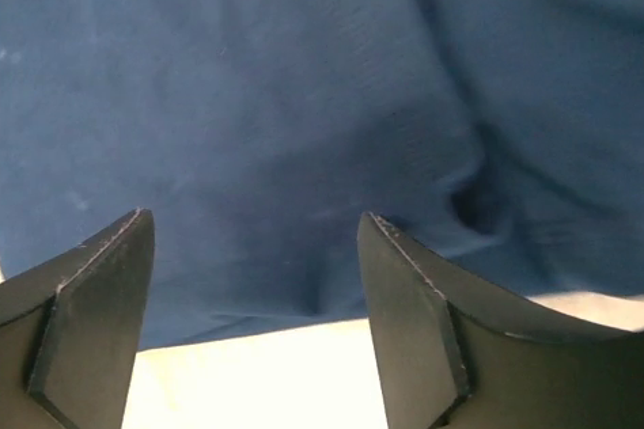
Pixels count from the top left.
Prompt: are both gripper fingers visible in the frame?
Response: yes, both are visible

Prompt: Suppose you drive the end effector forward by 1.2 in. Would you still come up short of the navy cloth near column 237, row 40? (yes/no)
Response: Yes

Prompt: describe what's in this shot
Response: A wrist-camera view of a crumpled dark blue fabric on a pale surface, with two dark gripper fingers at the bottom of the frame.

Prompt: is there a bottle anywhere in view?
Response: no, no bottle here

